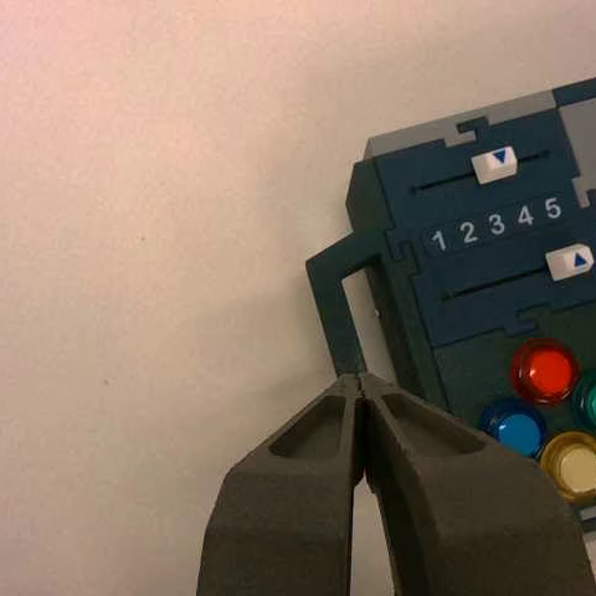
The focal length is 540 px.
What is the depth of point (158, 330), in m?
0.345
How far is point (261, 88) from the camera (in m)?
0.360
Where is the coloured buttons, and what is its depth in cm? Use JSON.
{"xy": [548, 373], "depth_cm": 25.2}
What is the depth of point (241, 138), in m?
0.356
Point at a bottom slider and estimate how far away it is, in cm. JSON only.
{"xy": [571, 262], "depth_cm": 25.1}
